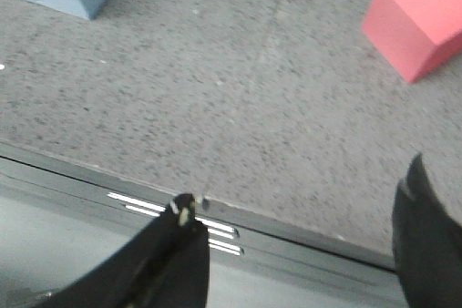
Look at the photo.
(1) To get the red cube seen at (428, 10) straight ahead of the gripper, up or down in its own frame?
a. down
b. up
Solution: b. up
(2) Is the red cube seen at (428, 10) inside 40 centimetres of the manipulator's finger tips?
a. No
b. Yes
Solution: b. Yes
